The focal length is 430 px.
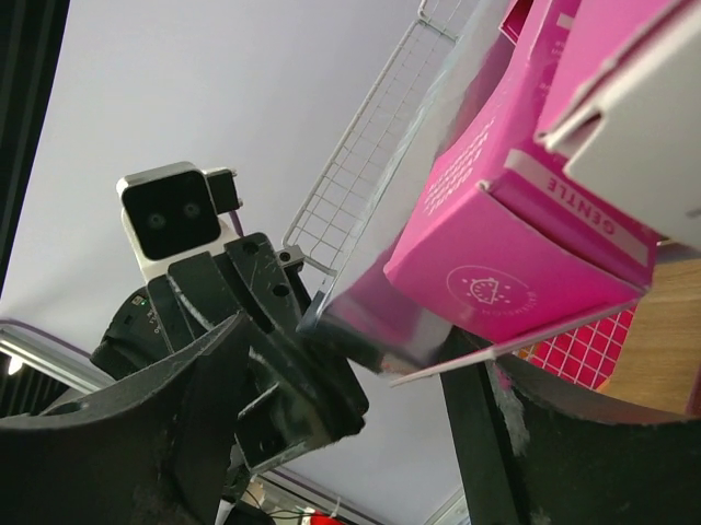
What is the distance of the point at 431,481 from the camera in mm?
818

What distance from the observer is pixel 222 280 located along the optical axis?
0.632ft

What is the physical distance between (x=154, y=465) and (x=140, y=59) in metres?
0.661

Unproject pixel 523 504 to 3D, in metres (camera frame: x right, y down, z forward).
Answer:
(0.033, 0.045, 0.079)

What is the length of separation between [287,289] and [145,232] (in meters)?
0.085

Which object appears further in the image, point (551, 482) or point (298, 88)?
point (298, 88)

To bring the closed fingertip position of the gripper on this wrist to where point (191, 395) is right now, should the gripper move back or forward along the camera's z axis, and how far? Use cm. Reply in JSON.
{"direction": "back", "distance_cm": 5.7}

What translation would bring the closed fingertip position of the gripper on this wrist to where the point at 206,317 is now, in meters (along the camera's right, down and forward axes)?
(-0.057, 0.002, 0.029)

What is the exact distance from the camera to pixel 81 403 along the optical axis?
77 millimetres

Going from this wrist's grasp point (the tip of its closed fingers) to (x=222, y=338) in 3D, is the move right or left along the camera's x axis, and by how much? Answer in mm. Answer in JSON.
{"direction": "left", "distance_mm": 32}

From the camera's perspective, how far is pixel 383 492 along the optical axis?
84.2cm

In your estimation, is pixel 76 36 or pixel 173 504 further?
pixel 76 36

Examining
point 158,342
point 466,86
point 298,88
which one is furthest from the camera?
point 298,88

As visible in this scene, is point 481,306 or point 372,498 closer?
point 481,306

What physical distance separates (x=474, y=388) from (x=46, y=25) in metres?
0.709

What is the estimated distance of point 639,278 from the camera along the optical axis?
0.064m

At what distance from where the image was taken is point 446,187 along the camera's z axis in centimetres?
8.2

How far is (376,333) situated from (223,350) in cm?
4.2

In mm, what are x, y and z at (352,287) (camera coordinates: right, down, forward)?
(1, 6, 117)

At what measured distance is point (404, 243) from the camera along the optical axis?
9.0 cm

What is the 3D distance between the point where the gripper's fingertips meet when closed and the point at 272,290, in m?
0.051

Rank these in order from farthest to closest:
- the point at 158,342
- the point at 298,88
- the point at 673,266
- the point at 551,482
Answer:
the point at 298,88 > the point at 673,266 > the point at 158,342 > the point at 551,482

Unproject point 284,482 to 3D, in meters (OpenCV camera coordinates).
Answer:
(-0.124, 0.425, 0.825)

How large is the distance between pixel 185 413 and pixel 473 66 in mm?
128

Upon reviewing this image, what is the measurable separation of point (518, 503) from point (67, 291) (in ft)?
2.801

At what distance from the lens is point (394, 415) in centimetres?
76.8

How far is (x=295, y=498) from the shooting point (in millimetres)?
826
